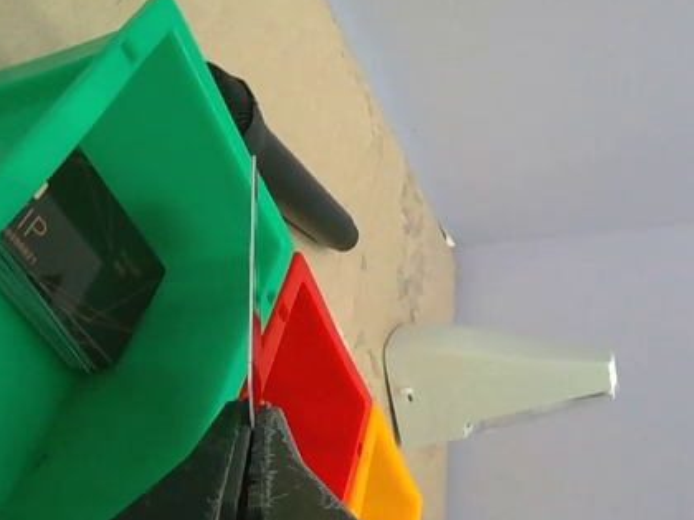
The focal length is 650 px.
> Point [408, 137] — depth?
Maybe 748 mm.
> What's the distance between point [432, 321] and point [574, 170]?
Around 243 mm.
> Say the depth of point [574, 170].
About 797 mm.
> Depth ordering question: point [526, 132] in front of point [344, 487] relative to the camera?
Nope.
